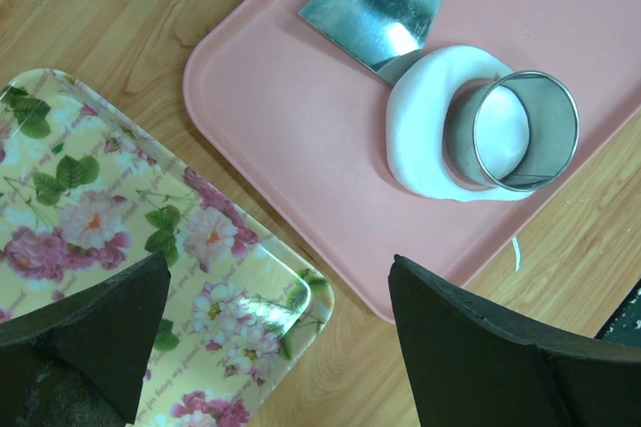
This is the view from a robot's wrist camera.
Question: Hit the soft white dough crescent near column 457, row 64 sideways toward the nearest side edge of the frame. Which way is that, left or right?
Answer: Right

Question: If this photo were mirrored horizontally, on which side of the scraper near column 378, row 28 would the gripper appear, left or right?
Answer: Right

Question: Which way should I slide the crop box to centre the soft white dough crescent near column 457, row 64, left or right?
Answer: Right

